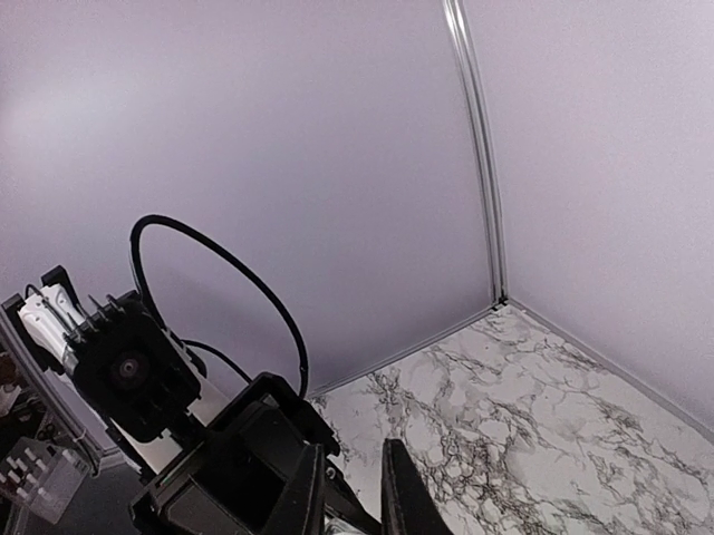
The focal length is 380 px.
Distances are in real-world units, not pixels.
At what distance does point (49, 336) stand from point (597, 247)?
790mm

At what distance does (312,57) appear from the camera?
1.958 ft

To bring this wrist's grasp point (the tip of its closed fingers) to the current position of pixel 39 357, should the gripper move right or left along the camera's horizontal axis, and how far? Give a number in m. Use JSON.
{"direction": "left", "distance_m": 0.363}

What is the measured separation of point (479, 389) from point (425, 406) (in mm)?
101

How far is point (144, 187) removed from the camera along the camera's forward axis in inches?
22.55

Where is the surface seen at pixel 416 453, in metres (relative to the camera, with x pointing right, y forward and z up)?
(0.110, 0.555, -0.300)

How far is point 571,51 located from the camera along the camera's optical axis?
1.514ft

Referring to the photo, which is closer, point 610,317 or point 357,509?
point 357,509

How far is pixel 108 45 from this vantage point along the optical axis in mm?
473

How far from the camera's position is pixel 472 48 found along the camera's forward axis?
67.0 cm

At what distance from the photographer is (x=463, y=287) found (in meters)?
0.859

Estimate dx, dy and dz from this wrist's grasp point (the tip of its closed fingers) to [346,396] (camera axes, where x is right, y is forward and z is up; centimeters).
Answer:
(-0.3, 62.4, -20.4)

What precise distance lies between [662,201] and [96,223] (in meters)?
0.887

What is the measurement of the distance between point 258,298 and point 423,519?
2.190ft

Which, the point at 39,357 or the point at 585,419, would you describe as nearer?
the point at 39,357

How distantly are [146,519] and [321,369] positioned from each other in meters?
0.681

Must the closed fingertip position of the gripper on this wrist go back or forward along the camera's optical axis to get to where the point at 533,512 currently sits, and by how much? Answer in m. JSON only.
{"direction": "forward", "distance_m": 0.305}

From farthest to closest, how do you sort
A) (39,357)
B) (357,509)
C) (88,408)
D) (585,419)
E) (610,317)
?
(88,408)
(610,317)
(585,419)
(39,357)
(357,509)

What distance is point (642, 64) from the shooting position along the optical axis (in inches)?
14.10

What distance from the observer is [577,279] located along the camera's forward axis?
639mm

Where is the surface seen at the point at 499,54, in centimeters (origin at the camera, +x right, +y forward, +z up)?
(28.7, 61.3, 39.7)

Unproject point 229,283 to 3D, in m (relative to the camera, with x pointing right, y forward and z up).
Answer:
(-0.213, 0.675, -0.035)

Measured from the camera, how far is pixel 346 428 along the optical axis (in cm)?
64.1

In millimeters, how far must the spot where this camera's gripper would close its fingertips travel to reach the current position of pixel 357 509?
76

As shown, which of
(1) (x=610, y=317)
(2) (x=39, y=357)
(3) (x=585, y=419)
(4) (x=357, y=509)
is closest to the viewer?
(4) (x=357, y=509)

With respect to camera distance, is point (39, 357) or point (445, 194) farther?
point (445, 194)

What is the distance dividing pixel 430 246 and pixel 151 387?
2.368ft
